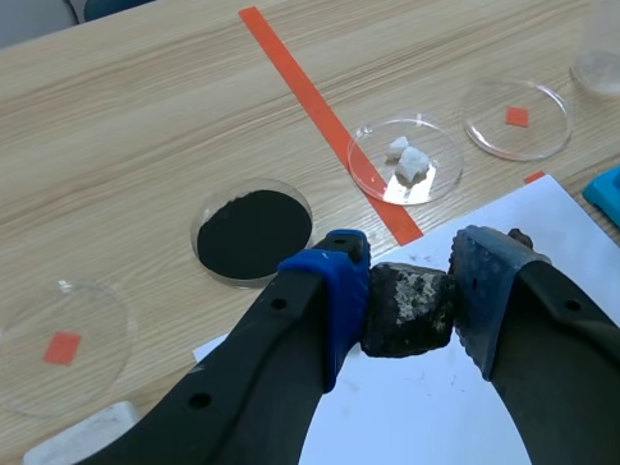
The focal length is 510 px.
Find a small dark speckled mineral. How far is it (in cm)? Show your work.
Location: (412, 299)
Endpoints: (404, 356), (415, 266)
Apparent span = sqrt((415 - 404)**2 + (356 - 266)**2) = 91 px
Real span ~ 2.4 cm
Depth = focal length * real span / apparent span = 510 * 2.4 / 91 = 13.5 cm
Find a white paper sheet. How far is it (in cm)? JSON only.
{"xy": [416, 454], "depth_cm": 28.7}
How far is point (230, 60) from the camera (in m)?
0.46
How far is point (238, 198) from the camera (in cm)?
38.0
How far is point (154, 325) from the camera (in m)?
0.33
